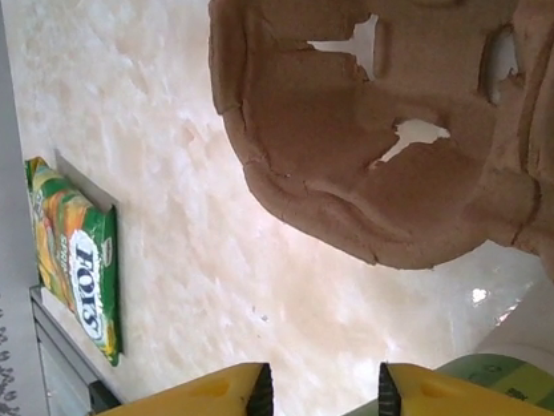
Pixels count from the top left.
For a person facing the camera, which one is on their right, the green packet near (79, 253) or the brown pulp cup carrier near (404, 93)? the green packet
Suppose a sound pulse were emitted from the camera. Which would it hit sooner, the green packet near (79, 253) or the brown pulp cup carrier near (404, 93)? the brown pulp cup carrier
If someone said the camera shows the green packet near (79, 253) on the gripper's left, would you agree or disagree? agree
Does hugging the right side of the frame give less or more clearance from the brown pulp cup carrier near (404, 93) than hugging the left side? less
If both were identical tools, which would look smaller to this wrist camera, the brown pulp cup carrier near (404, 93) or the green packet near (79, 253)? the green packet
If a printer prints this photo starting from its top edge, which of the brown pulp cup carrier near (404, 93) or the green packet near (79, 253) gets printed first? the brown pulp cup carrier
